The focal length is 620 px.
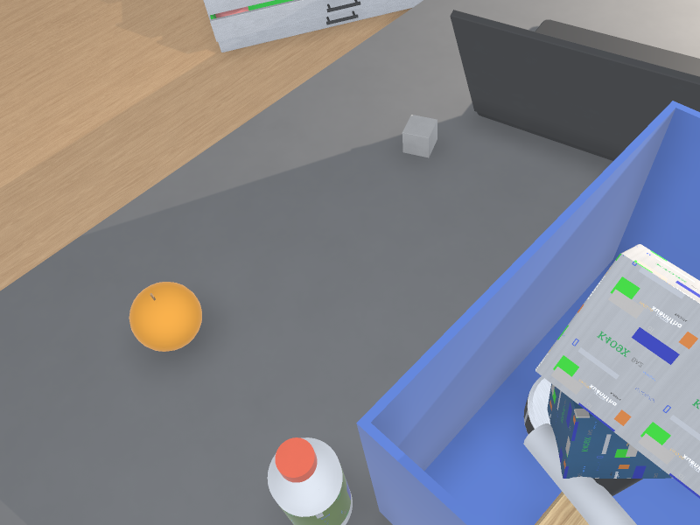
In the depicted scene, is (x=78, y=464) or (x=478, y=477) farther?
(x=78, y=464)

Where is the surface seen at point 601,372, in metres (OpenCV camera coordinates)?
(0.159, 0.069, 0.390)

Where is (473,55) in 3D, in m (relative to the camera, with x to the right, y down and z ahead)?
(0.142, -0.237, 0.705)

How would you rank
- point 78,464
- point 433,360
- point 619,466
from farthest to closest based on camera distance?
1. point 78,464
2. point 619,466
3. point 433,360

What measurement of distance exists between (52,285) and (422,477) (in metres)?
0.57

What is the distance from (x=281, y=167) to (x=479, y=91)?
27.5 centimetres

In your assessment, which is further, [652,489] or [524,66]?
[524,66]

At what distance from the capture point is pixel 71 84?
210.5cm

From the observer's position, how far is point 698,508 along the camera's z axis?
53.2 centimetres

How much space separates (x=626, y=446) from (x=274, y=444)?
0.32m

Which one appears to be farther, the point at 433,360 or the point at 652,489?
the point at 652,489

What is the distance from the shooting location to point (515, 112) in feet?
2.57

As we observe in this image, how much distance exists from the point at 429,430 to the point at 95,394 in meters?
0.37

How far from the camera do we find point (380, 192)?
78.5 centimetres

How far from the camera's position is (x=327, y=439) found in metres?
0.60

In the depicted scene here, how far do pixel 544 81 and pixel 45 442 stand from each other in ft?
2.15

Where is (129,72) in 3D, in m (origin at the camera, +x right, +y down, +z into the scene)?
(-0.754, -0.652, 2.111)

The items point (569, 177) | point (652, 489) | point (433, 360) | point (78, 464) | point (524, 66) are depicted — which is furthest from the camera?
point (569, 177)

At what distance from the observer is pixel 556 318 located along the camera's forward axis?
0.64 metres

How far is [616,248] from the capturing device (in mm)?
664

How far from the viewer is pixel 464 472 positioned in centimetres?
57.0

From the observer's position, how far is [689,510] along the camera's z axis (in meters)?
0.53

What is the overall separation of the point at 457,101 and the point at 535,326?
407 mm
